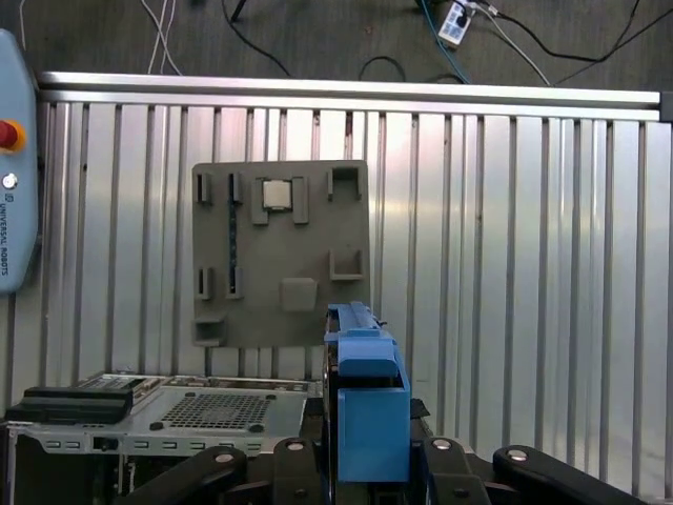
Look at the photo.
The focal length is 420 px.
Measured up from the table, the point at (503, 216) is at 0 mm.
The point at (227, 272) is 33 mm above the table.
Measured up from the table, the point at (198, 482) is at 405 mm.
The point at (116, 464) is 27 mm above the table.
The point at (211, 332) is 28 mm above the table.
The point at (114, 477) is 26 mm above the table.
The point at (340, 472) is 382 mm above the table.
